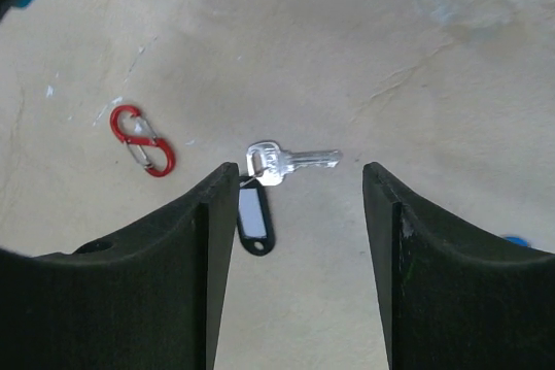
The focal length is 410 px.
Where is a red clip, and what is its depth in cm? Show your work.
Pixel: (139, 140)
Opposite edges: (115, 108), (169, 173)
Size in pixels = √((169 − 115)² + (173 − 108)²) = 85 px
Physical size ≈ 5.2 cm
Distance = focal length × physical size ÷ size in pixels = 410 × 5.2 ÷ 85 = 25.1 cm
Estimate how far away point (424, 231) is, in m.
0.083
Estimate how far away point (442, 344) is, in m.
0.069
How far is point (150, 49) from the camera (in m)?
0.236
